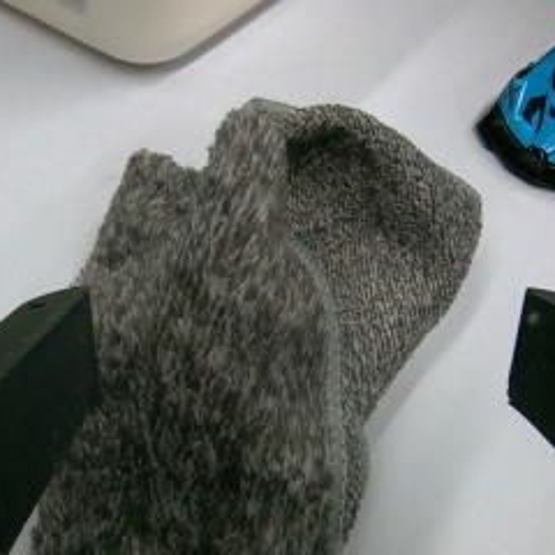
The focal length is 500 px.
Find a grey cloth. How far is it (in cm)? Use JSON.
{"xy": [278, 313], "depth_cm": 12.7}
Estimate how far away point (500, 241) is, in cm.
21.6
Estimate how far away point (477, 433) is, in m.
0.170
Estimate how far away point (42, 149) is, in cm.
23.2
